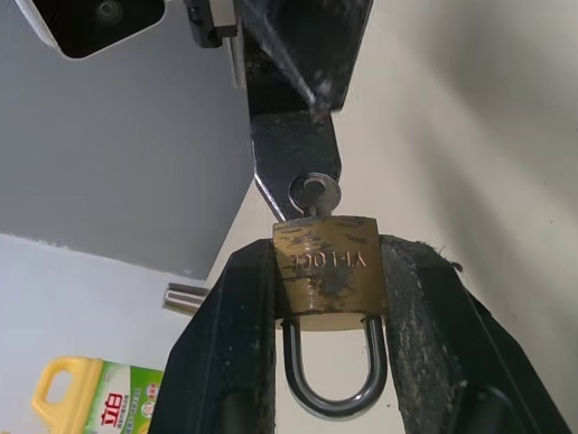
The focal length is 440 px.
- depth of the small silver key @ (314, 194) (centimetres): 11.7
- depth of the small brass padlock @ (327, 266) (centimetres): 9.1
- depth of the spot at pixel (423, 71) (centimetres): 26.9
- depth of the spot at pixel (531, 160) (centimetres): 17.2
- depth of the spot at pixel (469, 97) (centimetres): 22.0
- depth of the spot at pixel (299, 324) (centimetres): 9.3
